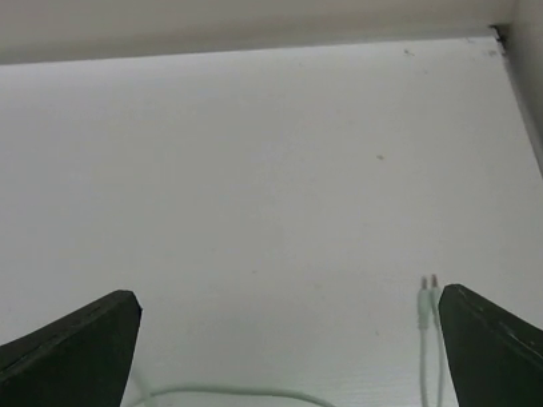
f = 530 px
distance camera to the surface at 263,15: 67.6 cm
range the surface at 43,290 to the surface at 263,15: 41.6 cm
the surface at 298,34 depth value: 69.6 cm
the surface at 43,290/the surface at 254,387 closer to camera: the surface at 254,387
